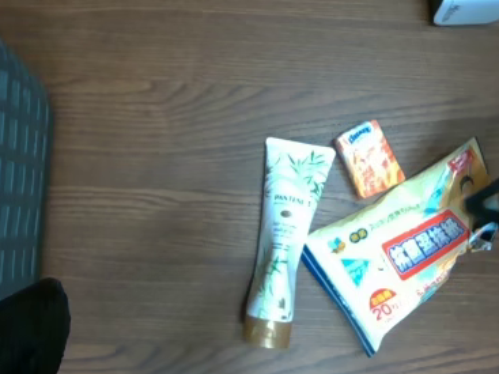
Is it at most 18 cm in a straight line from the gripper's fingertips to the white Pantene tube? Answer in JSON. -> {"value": false}
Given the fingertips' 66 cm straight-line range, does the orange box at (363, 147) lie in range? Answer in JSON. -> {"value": true}
